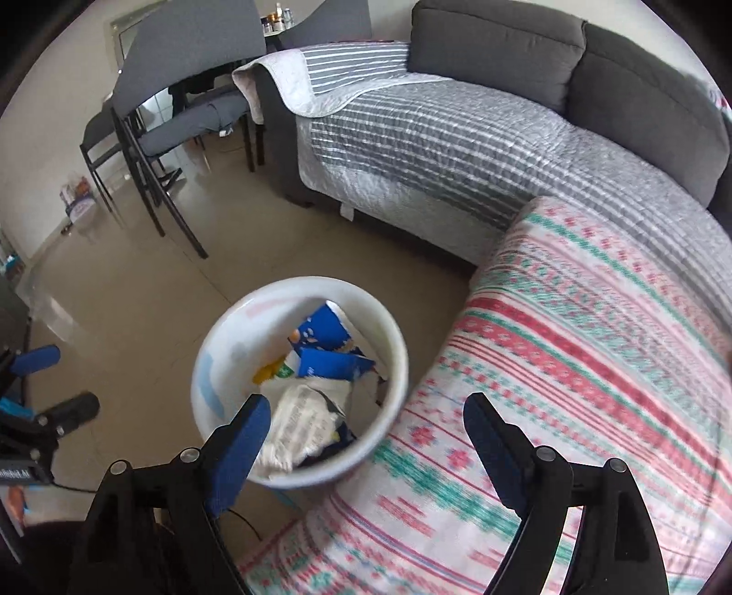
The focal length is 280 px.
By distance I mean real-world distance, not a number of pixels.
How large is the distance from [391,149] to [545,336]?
1.427ft

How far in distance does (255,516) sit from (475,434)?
49.1 cm

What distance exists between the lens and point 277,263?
72.0cm

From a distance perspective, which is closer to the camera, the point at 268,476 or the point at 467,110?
the point at 268,476

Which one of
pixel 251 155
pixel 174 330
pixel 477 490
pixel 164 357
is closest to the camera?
pixel 477 490

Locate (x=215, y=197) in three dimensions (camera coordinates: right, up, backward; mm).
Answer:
(-654, 532, -996)

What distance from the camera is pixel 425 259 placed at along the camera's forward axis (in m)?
0.690

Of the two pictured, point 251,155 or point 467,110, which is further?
point 251,155

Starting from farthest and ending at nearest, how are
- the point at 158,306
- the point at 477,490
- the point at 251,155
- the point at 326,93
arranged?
the point at 251,155, the point at 158,306, the point at 326,93, the point at 477,490

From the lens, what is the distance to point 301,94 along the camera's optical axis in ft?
1.599

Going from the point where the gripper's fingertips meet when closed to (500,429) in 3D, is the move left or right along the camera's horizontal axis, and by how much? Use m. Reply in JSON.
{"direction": "right", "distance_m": 0.043}

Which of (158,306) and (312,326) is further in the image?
(158,306)

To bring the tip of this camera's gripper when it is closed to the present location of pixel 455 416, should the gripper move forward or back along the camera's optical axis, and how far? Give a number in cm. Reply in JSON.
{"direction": "forward", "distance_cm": 4.0}

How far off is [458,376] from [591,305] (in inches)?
6.43

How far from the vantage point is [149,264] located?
0.791 metres

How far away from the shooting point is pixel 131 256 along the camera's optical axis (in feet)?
2.759

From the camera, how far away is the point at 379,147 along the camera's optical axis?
47.0 cm

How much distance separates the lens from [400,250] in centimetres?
71.2

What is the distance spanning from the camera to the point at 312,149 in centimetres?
57.3

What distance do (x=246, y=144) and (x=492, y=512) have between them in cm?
136.0

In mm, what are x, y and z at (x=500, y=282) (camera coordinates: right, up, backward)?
(120, 36, -235)

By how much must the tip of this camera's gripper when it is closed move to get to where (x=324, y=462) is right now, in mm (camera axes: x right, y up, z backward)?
(-30, -56, -39)

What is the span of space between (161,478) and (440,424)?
0.510ft

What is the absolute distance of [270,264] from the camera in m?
0.719

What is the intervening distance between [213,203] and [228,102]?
52.5 cm

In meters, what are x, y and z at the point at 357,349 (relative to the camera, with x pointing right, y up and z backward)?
(-0.009, -0.025, -0.250)

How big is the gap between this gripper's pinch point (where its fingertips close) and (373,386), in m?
0.103
